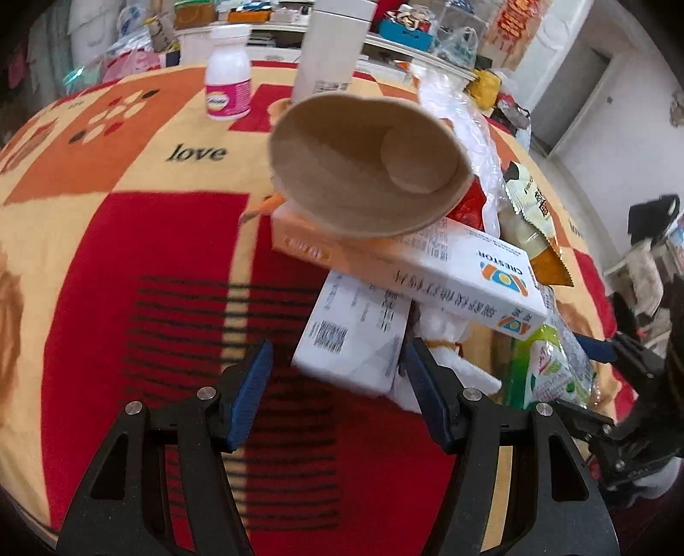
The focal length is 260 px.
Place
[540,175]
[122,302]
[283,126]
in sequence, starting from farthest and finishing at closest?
[540,175] → [122,302] → [283,126]

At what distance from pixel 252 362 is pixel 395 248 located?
0.073 m

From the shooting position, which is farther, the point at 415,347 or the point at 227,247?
the point at 227,247

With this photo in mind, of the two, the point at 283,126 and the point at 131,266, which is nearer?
the point at 283,126

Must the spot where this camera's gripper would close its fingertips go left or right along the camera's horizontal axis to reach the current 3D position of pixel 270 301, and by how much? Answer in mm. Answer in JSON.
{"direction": "left", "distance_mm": 37}

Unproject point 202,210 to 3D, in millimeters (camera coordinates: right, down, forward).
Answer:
(-94, -48, 160)

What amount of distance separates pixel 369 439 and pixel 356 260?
8.8 cm

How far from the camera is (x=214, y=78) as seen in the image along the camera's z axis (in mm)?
179

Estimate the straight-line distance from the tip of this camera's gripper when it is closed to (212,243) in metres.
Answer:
0.099

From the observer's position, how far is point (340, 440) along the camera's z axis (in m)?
0.111

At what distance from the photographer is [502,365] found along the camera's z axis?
0.473ft

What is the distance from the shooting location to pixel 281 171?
10.3cm

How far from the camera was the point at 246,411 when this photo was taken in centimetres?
7.6

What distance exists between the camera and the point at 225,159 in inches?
7.45

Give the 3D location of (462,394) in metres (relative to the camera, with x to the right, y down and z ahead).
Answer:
(0.040, 0.037, 0.074)

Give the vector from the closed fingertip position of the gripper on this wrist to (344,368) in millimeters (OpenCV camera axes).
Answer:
(3, 4, -19)

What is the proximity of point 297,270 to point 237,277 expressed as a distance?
0.116 ft

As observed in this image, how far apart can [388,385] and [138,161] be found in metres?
0.264

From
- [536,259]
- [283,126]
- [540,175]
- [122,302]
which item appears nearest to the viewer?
[283,126]

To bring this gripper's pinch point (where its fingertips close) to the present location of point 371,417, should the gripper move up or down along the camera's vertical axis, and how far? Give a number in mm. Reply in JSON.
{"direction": "down", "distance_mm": 35}

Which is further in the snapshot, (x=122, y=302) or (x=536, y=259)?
(x=536, y=259)

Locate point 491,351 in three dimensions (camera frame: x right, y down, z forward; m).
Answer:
(0.104, 0.048, 0.153)

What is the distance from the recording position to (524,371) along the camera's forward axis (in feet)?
0.398

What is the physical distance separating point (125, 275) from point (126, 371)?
60 millimetres

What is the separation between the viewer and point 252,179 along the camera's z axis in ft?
0.600

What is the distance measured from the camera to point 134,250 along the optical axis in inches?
5.26

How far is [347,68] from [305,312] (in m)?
0.262
